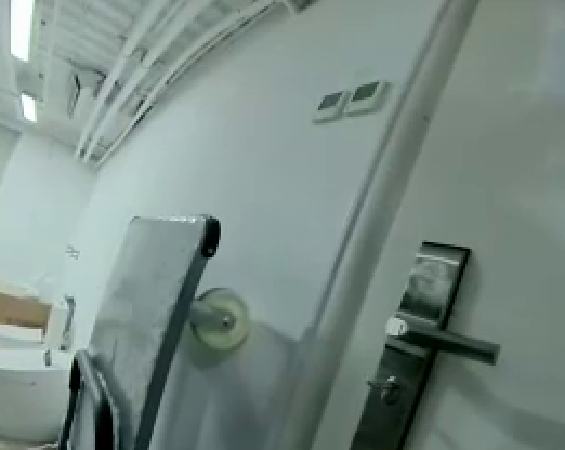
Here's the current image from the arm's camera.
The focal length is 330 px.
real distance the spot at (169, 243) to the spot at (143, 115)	315 centimeters.
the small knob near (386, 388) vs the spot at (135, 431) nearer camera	The small knob near (386, 388).
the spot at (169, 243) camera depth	69 centimeters.
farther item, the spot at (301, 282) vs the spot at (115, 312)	The spot at (115, 312).
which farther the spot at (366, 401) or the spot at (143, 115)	The spot at (143, 115).
